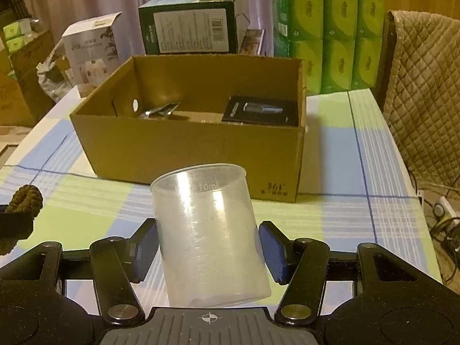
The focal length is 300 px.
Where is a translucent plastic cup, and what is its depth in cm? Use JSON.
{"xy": [213, 261], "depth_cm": 12.0}
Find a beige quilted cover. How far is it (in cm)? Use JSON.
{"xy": [445, 67], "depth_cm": 57.5}
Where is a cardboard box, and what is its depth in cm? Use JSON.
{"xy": [123, 145], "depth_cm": 41.7}
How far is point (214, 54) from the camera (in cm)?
51.2
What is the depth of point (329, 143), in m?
0.497
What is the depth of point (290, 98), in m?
0.526
